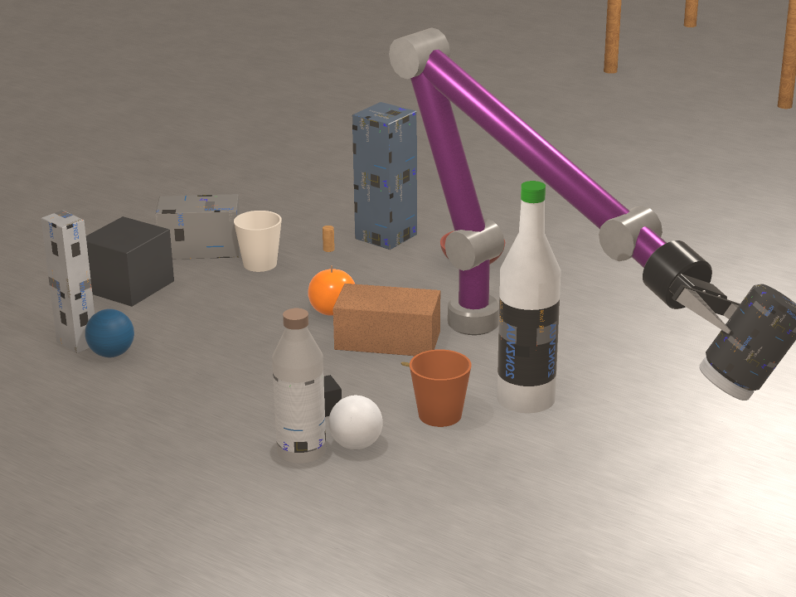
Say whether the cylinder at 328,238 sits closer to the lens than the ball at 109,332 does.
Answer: Nope.
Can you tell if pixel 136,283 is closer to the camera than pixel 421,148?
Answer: Yep.
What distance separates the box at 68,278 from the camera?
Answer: 2.05 m.
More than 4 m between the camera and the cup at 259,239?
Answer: Nope.
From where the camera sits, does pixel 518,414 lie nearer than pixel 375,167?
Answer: Yep.
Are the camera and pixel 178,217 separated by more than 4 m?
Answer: Nope.
